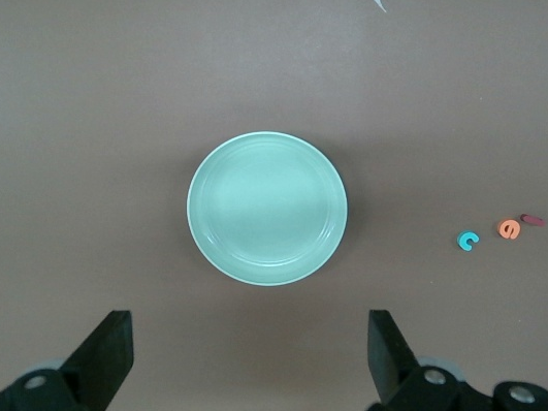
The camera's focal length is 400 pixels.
Give me the width of the green plate, please.
197 mm
